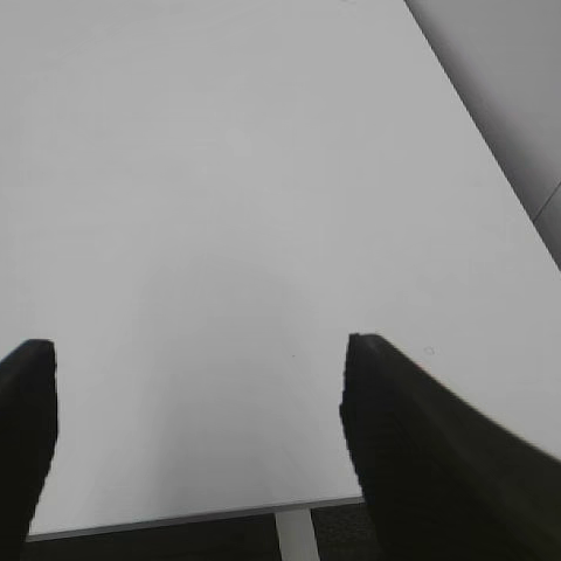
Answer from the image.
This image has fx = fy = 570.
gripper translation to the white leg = 56 mm to the right, 213 mm down, 142 mm forward
